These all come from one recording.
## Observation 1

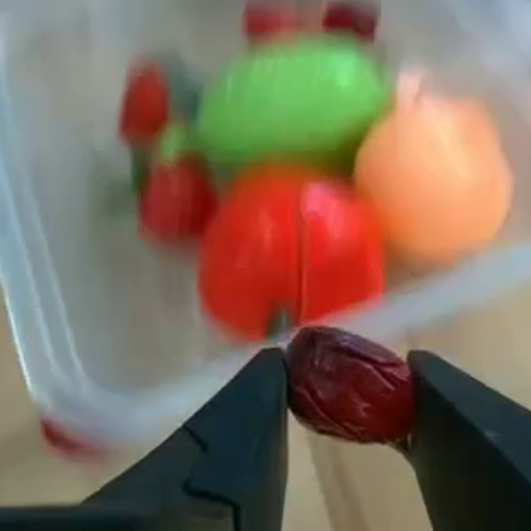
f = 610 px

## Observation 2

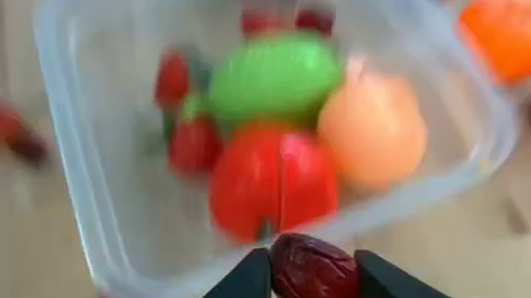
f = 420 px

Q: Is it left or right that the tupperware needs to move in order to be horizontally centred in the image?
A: right
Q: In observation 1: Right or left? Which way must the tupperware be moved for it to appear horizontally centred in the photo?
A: right
